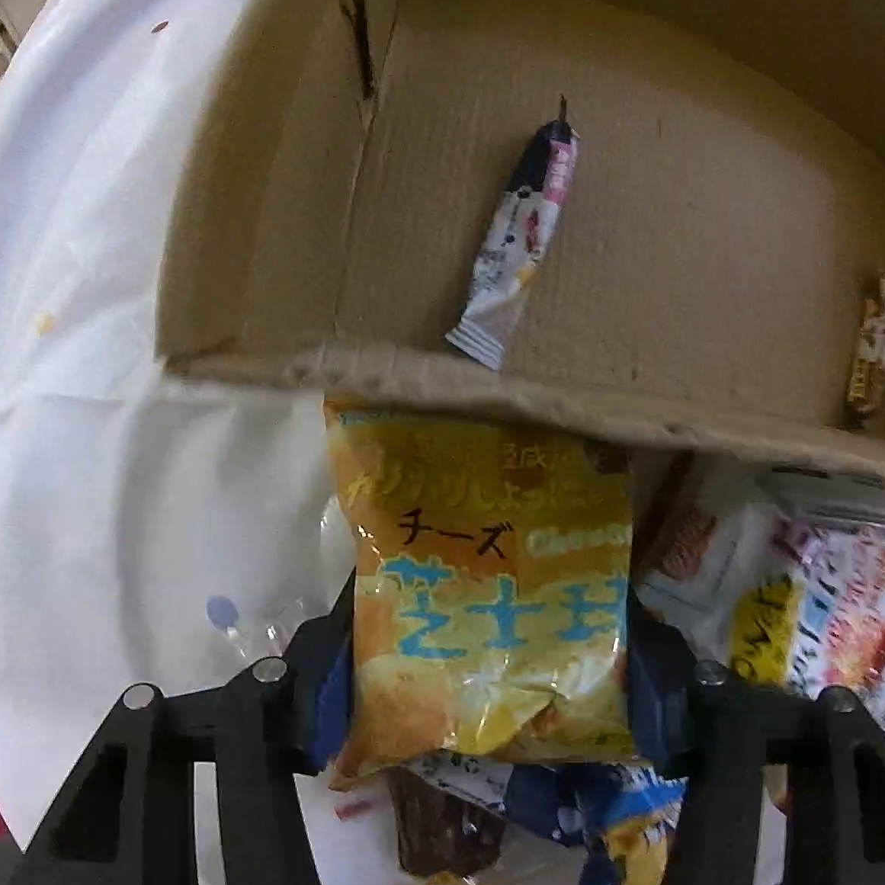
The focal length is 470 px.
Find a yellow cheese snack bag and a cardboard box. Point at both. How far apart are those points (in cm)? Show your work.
Yellow cheese snack bag: pixel (495, 536), depth ≈ 8.4 cm
Cardboard box: pixel (788, 136), depth ≈ 14.6 cm
Offset across the image ≈ 21.6 cm
Depth offset = 14.6 − 8.4 = 6.2 cm
Straight-line distance = √(offset across the image² + depth offset²) = √(21.6² + 6.2²) = 22.5 cm
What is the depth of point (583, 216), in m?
0.14
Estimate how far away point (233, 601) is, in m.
0.12
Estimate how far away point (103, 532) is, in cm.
10.8
